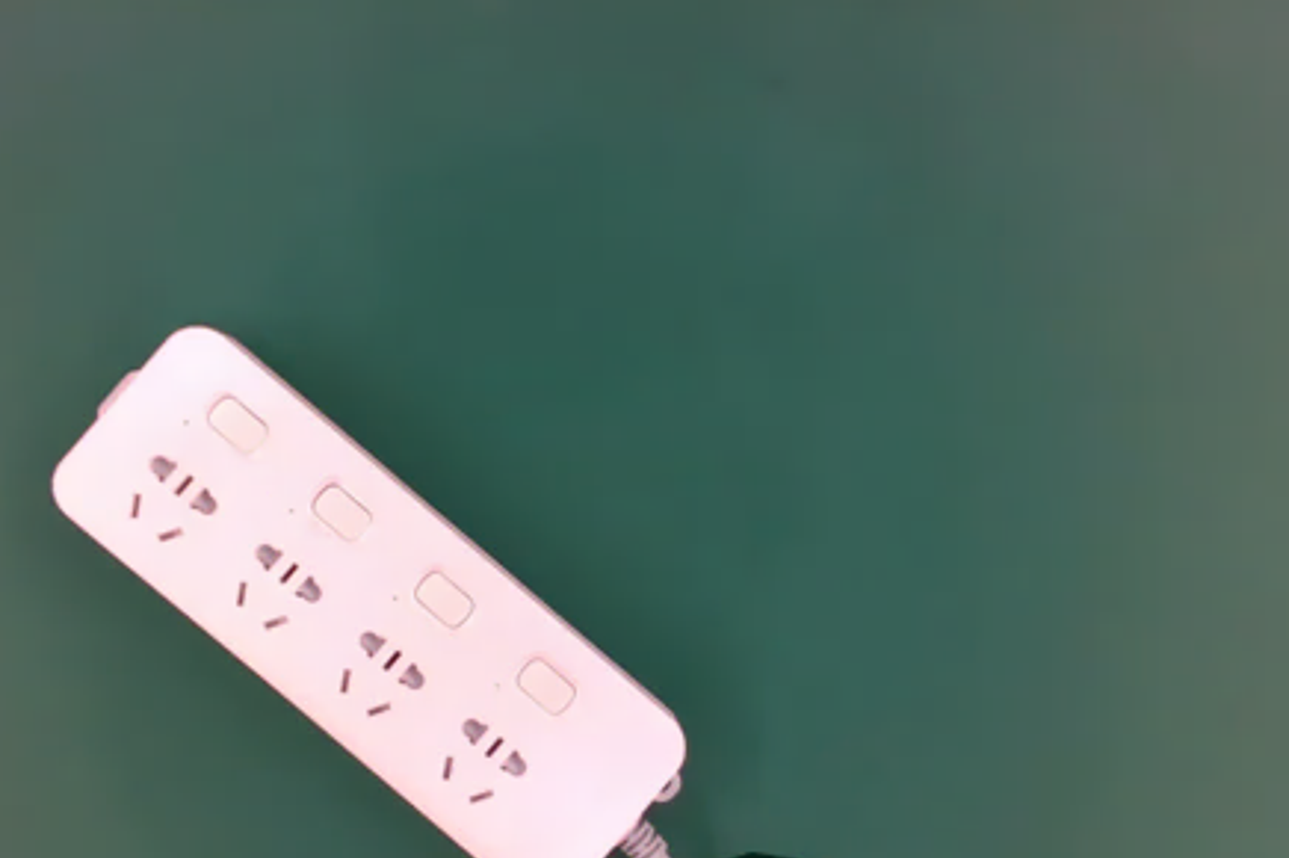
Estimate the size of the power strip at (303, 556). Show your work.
True size ≈ 21.0 cm
Edges: (113, 396), (627, 828)
Size in pixels = √((627 − 113)² + (828 − 396)²) = 671 px
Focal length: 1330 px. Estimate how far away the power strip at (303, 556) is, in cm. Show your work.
Distance = focal length × true size / size in pixels = 1330 × 21.0 / 671 = 41.6 cm
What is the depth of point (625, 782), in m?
0.419
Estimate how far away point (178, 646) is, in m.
0.445
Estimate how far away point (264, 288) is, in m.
0.442
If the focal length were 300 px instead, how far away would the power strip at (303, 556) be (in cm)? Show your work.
Distance = focal length × true size / size in pixels = 300 × 21.0 / 671 = 9.4 cm
